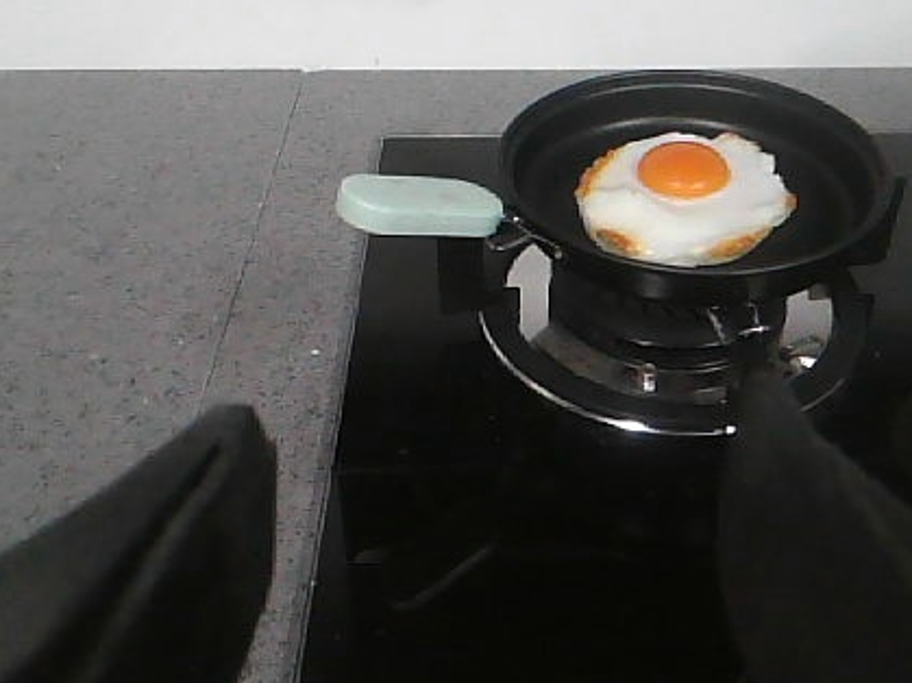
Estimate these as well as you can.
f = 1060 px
> Trimming a strip off just one side edge, which side, right or left, would you crop to cut out the pale green handle but keep the fried egg seen at (x=678, y=199)?
A. right
B. left
B. left
> To separate the fried egg seen at (x=678, y=199) from the pale green handle by inserting the gripper between them, on which side of the fried egg seen at (x=678, y=199) does it enter in the image, right or left?
A. left
B. right
A. left
